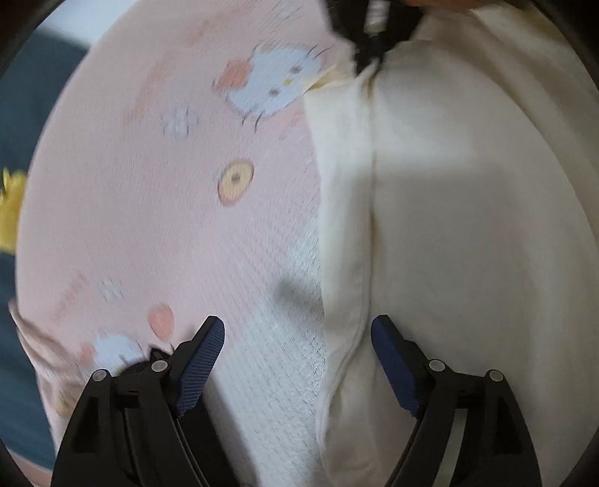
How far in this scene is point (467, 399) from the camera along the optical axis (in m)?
0.05
